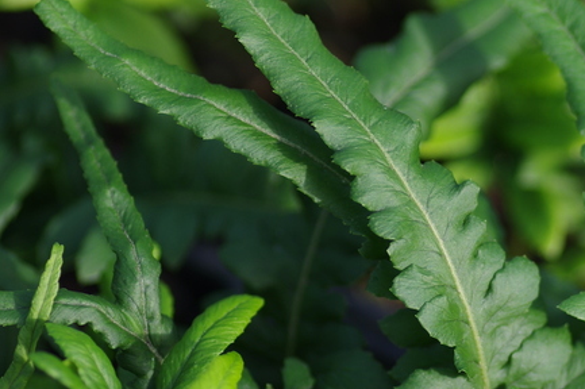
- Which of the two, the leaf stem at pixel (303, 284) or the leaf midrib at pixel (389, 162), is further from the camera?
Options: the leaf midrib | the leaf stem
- the leaf stem
